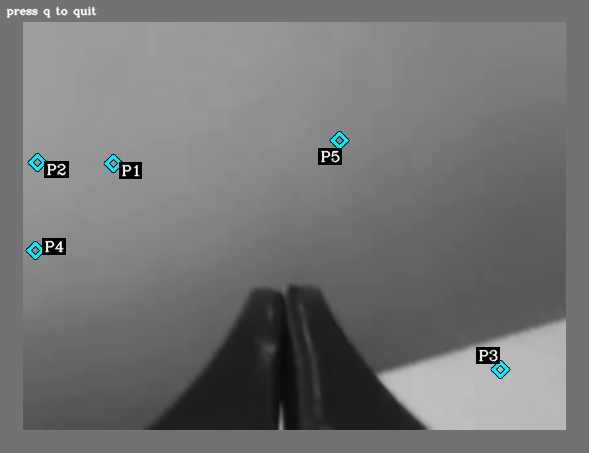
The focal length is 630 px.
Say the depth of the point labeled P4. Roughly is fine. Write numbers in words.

seventy-six centimetres

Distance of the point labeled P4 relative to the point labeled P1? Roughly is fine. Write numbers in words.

fourteen centimetres

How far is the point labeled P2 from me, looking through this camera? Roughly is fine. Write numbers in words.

seventy-one centimetres

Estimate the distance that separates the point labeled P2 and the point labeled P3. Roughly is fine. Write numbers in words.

fifty-five centimetres

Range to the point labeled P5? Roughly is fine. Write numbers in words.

seventy-five centimetres

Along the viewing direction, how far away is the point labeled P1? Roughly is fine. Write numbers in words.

seventy-three centimetres

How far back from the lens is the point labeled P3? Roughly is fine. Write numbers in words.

sixty-seven centimetres

